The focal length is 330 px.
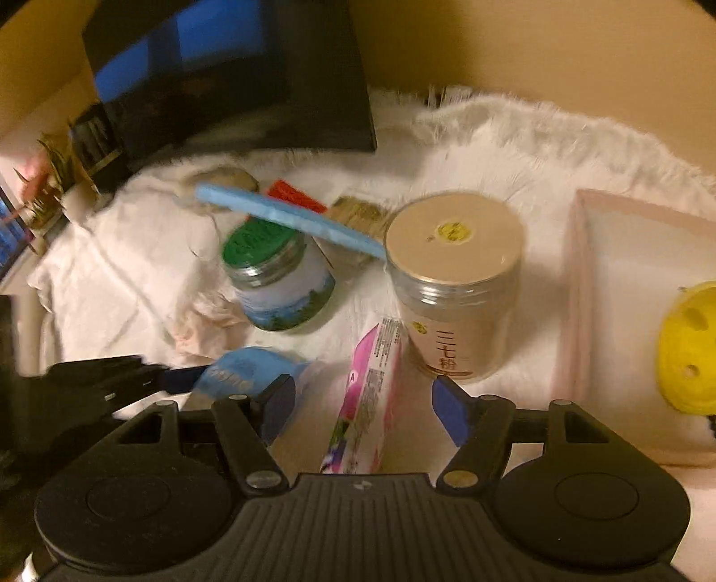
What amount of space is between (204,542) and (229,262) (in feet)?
0.76

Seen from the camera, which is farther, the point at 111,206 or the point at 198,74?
the point at 111,206

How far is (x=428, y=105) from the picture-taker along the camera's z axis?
0.31m

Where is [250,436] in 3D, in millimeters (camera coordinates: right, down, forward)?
(-27, 31, 72)

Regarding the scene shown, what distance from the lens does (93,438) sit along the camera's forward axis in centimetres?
12.0

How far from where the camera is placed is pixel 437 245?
17.0 cm

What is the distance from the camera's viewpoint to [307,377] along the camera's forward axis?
0.26 metres

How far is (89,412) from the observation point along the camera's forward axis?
13.1 cm

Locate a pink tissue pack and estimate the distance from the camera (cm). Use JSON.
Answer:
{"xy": [367, 403], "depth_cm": 17.1}

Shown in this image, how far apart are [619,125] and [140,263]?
63.1cm

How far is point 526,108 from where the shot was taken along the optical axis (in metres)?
0.24

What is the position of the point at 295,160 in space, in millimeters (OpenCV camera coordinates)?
(-84, -180, 378)

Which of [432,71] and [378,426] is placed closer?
[378,426]

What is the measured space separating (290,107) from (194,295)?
0.22 m

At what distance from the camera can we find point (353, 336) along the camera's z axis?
268mm

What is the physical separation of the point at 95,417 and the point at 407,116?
0.36m

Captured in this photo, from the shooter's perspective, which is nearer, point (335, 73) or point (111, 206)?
point (335, 73)

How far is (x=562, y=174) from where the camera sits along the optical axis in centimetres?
26.6
